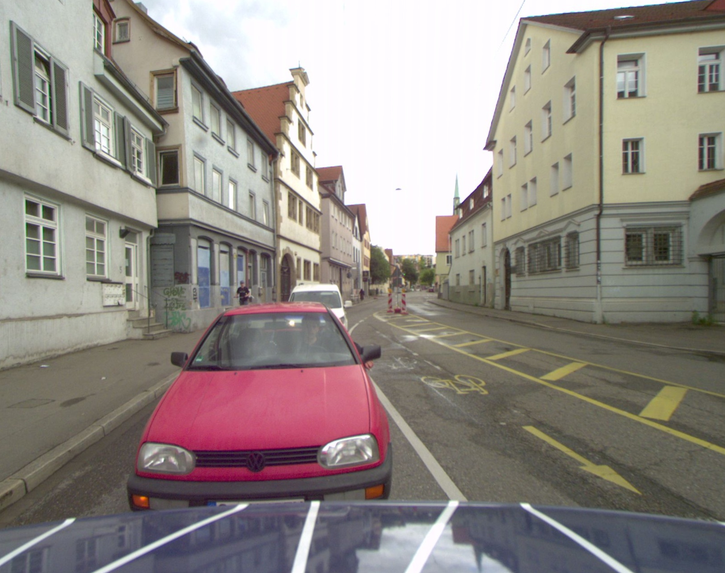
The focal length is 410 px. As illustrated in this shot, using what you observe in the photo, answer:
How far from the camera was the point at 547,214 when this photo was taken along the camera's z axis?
67.7 feet

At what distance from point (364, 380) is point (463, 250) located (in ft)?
118

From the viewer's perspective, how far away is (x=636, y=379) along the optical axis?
25.6ft

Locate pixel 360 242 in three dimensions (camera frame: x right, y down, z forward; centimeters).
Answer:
(-76, -609, 5726)

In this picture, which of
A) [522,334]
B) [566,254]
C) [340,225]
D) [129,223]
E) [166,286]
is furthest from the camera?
[340,225]

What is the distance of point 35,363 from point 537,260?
22.0 meters

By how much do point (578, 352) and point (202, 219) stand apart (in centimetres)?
1259

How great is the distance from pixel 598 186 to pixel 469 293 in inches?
776

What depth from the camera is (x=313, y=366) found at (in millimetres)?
4099

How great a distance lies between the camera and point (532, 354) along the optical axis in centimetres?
1038

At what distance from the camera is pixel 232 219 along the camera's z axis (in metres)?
17.5

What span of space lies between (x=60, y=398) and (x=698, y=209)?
20185 millimetres

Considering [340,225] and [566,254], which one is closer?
[566,254]

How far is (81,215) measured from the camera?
363 inches

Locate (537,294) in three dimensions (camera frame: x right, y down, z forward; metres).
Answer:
(8.70, 0.42, 22.01)

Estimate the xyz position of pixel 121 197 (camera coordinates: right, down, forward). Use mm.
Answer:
(-6796, -2477, 10776)

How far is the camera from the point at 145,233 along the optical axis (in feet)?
41.7

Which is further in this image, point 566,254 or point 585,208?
point 566,254

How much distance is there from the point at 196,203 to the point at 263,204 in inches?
313

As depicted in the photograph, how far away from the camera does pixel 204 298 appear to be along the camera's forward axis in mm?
14856

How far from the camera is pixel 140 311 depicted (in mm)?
12421

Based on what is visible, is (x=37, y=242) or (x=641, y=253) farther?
(x=641, y=253)

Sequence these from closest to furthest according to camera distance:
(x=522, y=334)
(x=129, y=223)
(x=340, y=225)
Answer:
(x=129, y=223), (x=522, y=334), (x=340, y=225)
